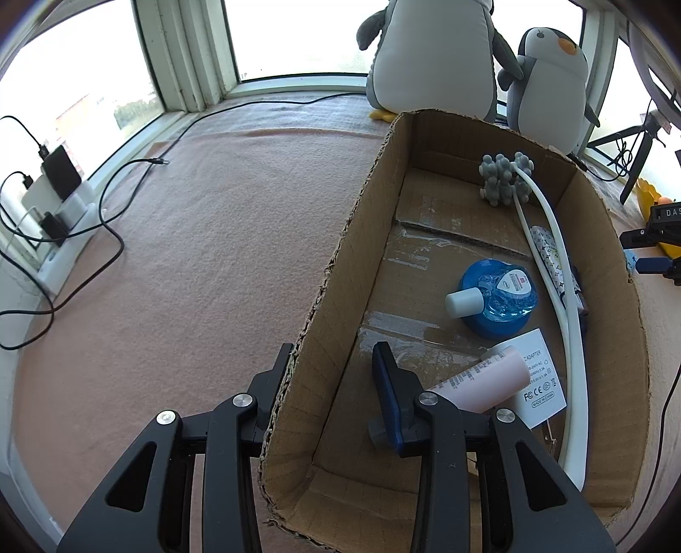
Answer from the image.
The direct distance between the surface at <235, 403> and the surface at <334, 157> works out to 23.6 cm.
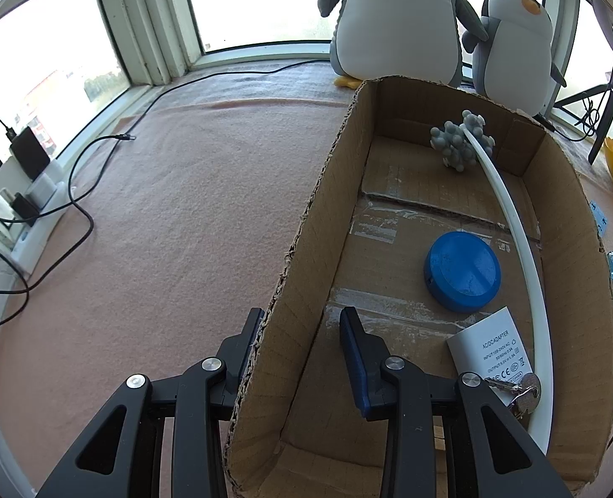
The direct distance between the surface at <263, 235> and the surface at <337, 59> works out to 26.9 cm.
